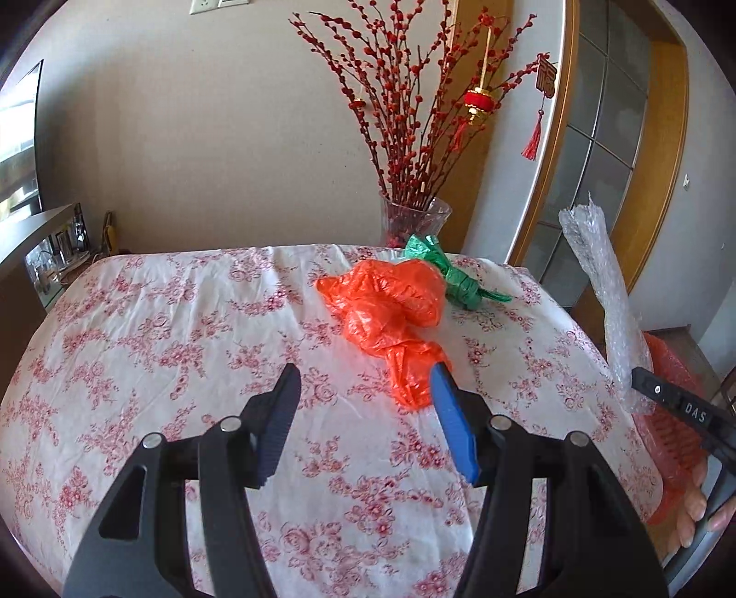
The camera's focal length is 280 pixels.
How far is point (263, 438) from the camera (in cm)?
7.1
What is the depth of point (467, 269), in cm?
35.1
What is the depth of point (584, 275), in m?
1.36
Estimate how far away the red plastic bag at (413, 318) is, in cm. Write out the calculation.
Actual size ≈ 8.0 cm
Opposite edges: (361, 349), (444, 300)
Size in pixels = √((444 - 361)² + (349 - 300)²) = 96 px
Distance = focal length × actual size / size in pixels = 280 × 8.0 / 96 = 23.3 cm
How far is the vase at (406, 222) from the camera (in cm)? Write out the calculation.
Actual size ≈ 11.5 cm
Opposite edges: (382, 223), (445, 222)
Size in pixels = √((445 - 382)² + (223 - 222)²) = 63 px
Distance = focal length × actual size / size in pixels = 280 × 11.5 / 63 = 51.1 cm
